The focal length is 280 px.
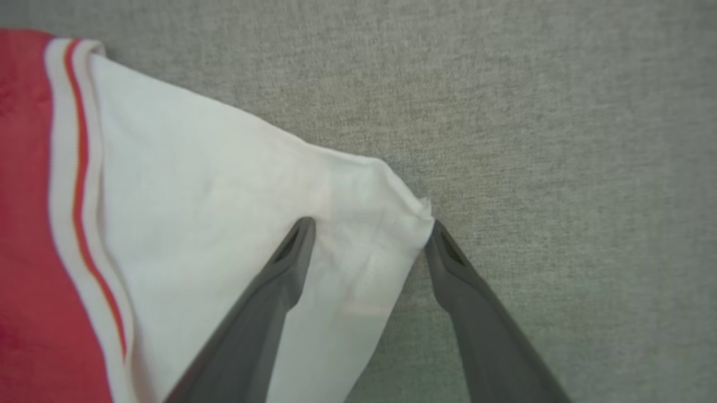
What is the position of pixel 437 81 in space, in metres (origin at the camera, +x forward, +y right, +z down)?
(0.084, 0.025, -0.037)

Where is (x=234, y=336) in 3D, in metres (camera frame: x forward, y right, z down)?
(0.061, -0.027, 0.030)

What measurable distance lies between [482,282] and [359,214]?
41 mm

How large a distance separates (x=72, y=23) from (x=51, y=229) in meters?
0.070

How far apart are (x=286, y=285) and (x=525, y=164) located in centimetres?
8.3

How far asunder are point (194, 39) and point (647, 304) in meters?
0.180

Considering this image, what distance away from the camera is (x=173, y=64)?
0.086m

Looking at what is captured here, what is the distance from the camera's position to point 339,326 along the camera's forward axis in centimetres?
10.0

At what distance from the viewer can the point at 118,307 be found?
98 millimetres

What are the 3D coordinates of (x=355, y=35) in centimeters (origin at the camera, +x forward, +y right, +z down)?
(8.3, -0.1, -5.0)

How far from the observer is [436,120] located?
8.6cm

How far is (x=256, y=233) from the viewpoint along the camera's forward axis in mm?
93

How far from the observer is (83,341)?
0.099 metres

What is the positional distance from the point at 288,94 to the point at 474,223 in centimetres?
7.4

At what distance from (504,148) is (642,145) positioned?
0.046 metres

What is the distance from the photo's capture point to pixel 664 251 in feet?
0.298

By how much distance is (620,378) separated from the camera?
99mm

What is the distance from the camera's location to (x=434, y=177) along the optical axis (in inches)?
3.52
